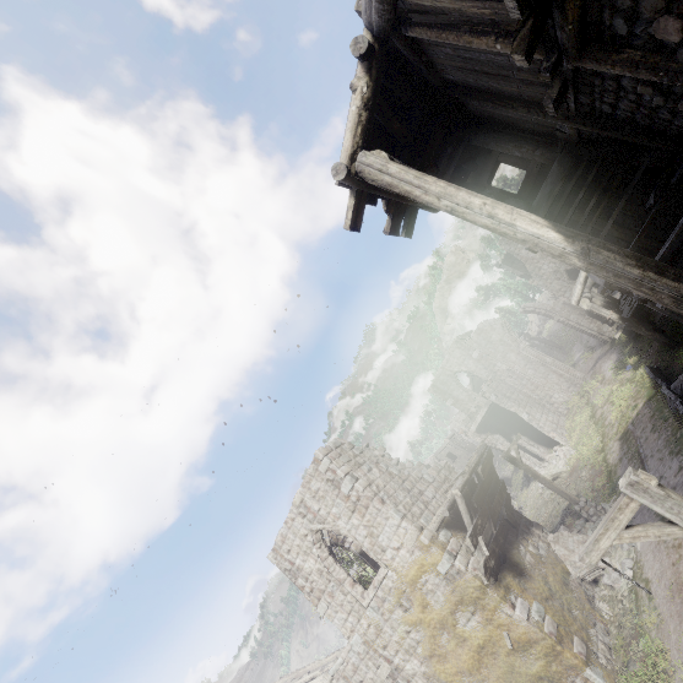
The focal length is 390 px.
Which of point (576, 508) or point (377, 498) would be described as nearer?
point (377, 498)

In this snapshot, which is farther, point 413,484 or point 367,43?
point 413,484

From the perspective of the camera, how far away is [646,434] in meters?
18.1

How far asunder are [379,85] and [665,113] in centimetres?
406

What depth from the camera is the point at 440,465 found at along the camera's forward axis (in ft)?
62.6

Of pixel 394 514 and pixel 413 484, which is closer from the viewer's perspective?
pixel 394 514

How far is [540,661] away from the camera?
496 inches

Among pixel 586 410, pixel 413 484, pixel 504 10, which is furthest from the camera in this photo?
pixel 586 410

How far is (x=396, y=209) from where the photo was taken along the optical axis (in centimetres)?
908

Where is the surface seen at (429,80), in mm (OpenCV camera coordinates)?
(1710, -5067, 7377)

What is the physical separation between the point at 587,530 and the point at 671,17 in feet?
64.3

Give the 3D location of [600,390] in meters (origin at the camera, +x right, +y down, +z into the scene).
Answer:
(16.86, 3.10, 26.17)

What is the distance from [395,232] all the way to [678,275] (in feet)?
18.9

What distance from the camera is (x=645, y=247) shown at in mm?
8230

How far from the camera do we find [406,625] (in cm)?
1478

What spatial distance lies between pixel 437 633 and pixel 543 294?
252 ft

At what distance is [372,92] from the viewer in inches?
245

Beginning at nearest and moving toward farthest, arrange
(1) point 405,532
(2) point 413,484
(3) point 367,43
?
(3) point 367,43 → (1) point 405,532 → (2) point 413,484

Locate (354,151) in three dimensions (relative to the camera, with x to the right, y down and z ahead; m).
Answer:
(0.23, -3.22, 6.47)

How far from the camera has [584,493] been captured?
21.4 metres

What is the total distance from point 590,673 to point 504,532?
4.42 m

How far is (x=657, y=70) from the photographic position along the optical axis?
415cm

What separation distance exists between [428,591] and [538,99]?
15.0 meters
